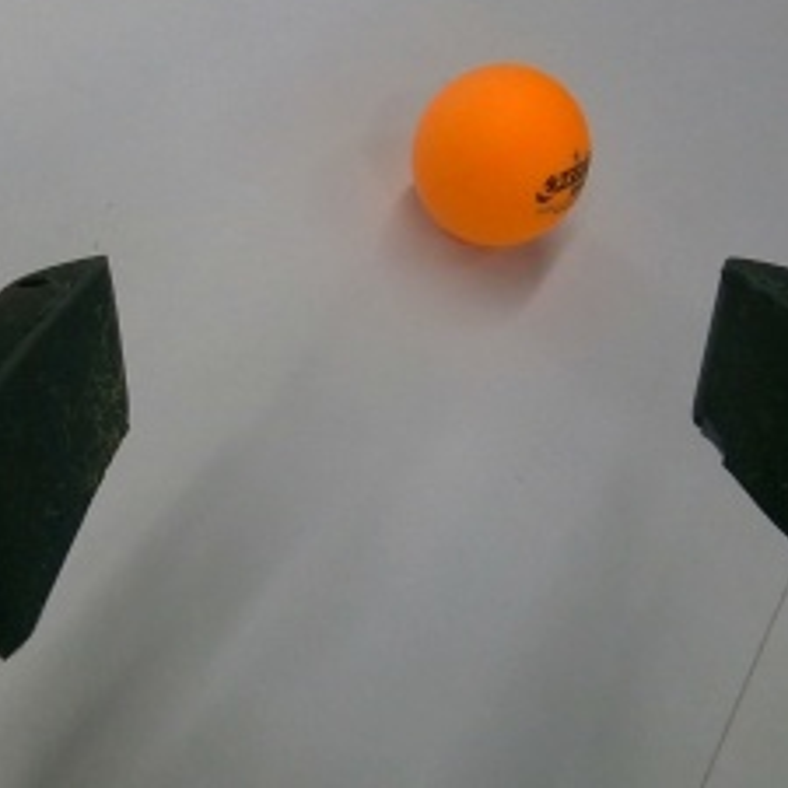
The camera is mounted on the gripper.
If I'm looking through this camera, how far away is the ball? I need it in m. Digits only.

0.156

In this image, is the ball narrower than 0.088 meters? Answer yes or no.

yes

